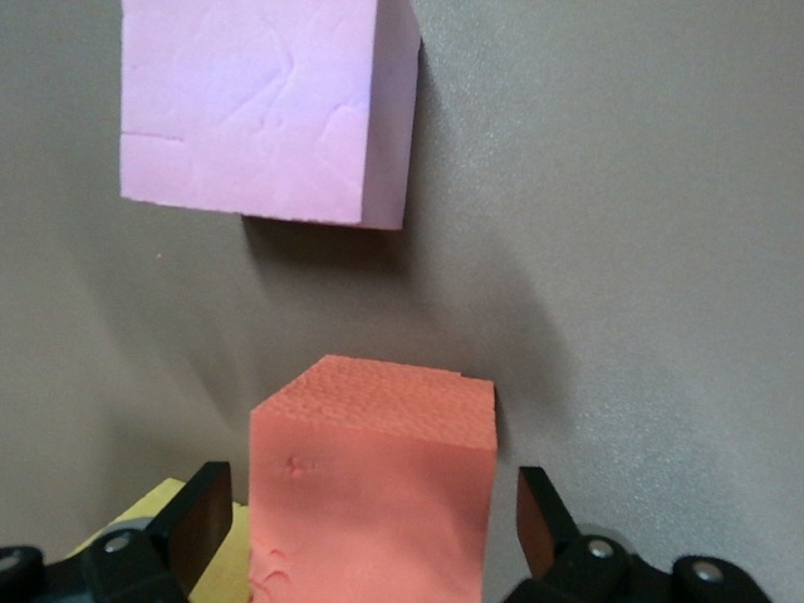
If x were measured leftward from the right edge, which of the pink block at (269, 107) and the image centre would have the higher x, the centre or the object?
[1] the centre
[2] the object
2
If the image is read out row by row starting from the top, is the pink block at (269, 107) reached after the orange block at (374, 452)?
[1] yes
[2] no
2
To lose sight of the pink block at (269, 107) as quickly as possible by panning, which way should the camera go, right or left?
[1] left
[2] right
2
